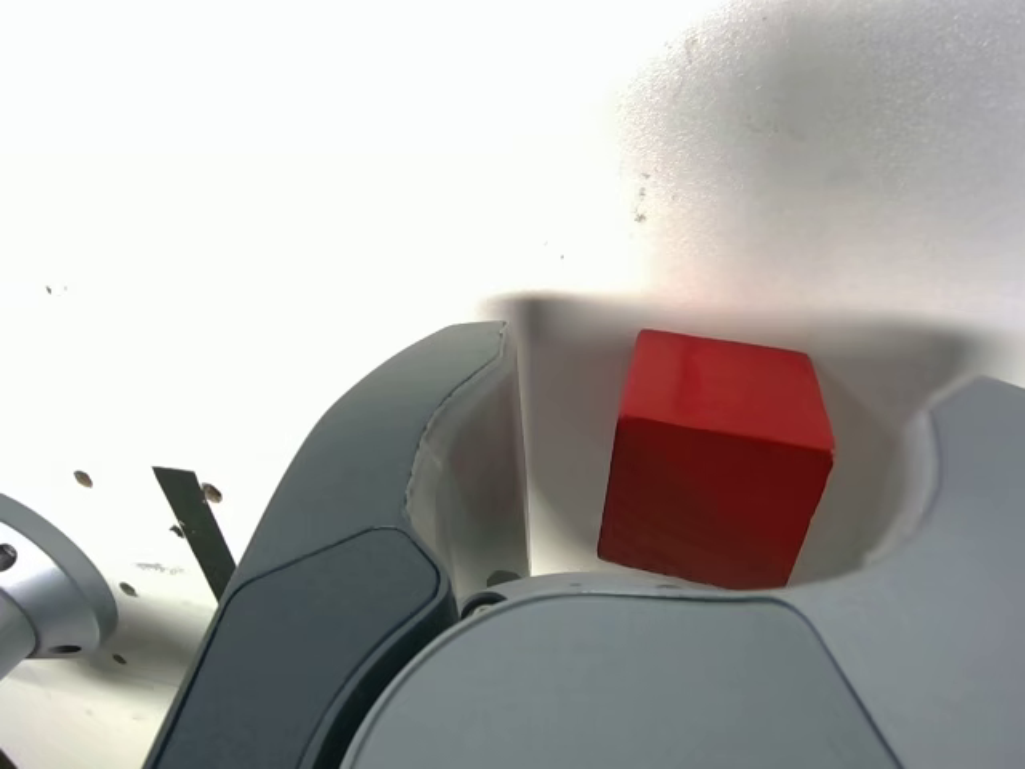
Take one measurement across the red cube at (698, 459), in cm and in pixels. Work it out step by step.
Physical size: about 3.8 cm
Edge pixels: (613, 446), (825, 479)
Size in the image = sqrt((825 - 613)^2 + (479 - 446)^2) = 215 px
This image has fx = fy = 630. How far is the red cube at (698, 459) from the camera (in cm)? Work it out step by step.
Depth = focal length * physical size / size in the image = 630 * 3.8 / 215 = 11.1 cm
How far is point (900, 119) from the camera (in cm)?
11.7
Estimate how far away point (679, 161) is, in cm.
13.2
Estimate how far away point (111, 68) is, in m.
0.16
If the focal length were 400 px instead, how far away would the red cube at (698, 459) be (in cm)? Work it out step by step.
Depth = focal length * physical size / size in the image = 400 * 3.8 / 215 = 7.1 cm
